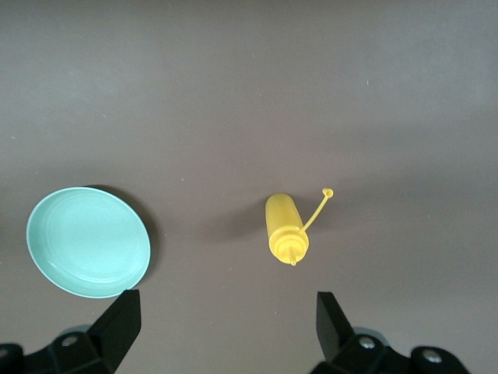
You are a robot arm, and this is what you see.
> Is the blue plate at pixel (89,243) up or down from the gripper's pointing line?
The gripper should go down.
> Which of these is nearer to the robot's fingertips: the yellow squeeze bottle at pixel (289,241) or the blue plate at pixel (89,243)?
The yellow squeeze bottle is the closer one.
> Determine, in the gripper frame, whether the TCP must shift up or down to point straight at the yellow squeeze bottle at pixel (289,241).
Shift down.
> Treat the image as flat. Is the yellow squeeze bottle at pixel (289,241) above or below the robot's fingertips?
The yellow squeeze bottle at pixel (289,241) appears above the robot's fingertips in the image.
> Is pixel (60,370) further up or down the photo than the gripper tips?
In the photo, pixel (60,370) appears further down.
